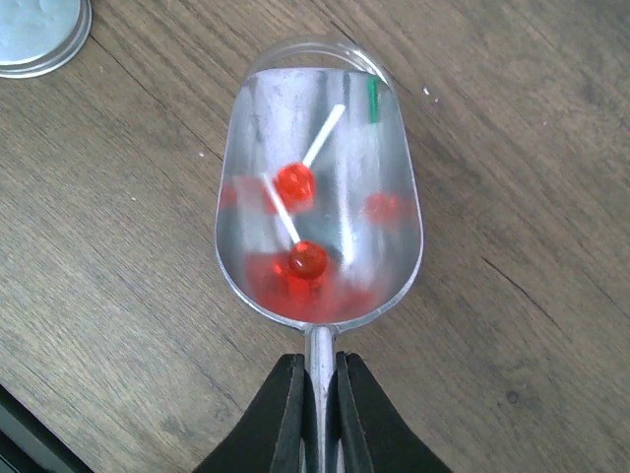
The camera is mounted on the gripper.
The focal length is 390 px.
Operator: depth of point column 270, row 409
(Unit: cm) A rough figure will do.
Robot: About 6 centimetres
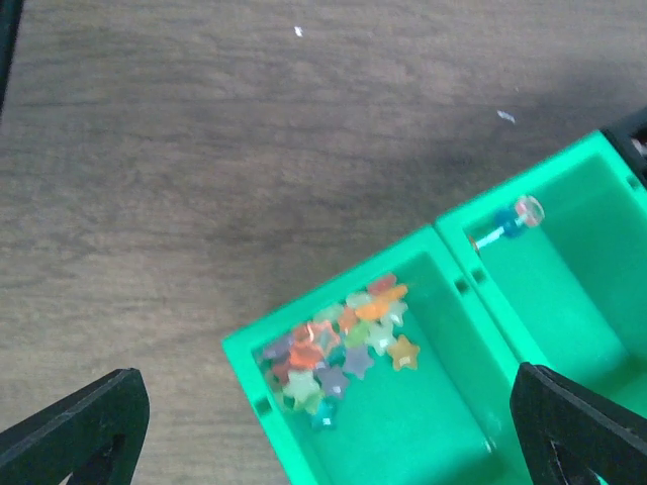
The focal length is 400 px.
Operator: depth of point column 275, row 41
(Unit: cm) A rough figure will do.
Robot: About 32 centimetres
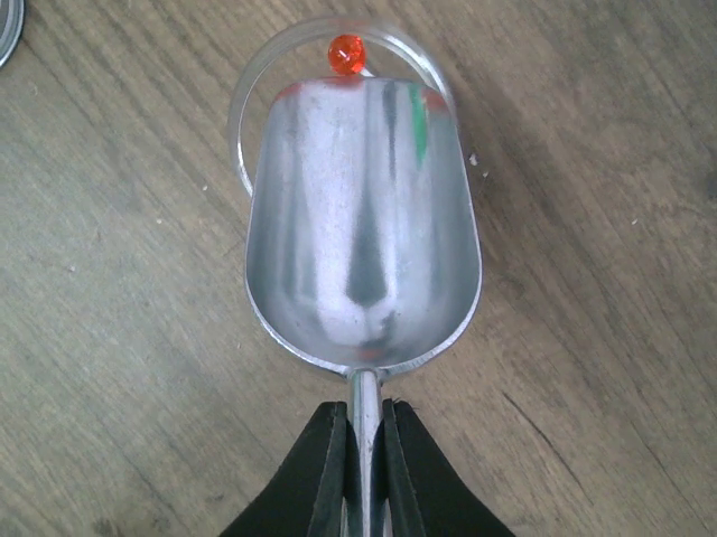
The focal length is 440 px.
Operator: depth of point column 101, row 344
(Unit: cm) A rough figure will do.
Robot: About 22 centimetres
